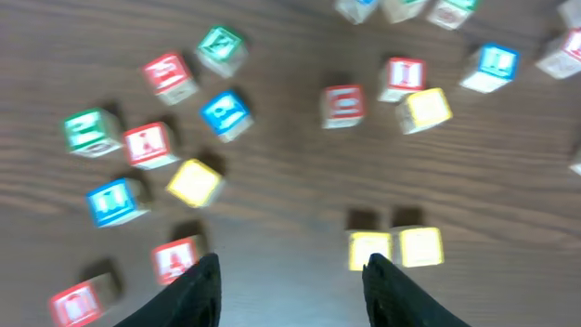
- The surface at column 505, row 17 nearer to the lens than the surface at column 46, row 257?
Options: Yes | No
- No
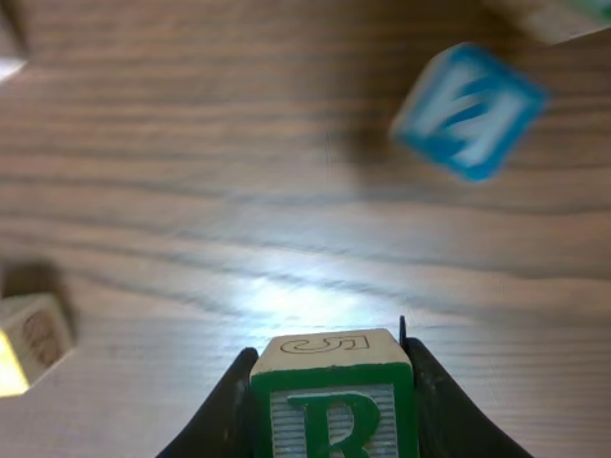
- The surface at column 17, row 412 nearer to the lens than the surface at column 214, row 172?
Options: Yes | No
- No
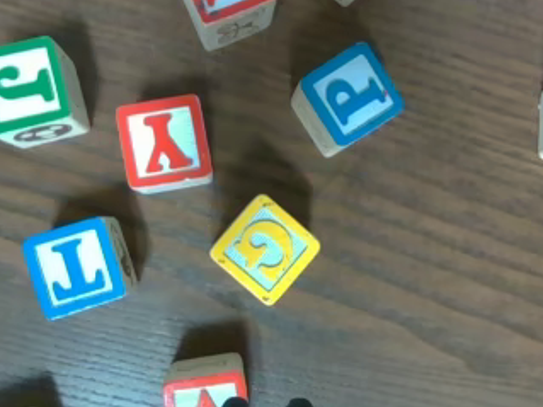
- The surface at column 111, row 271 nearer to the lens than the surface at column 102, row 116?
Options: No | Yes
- Yes
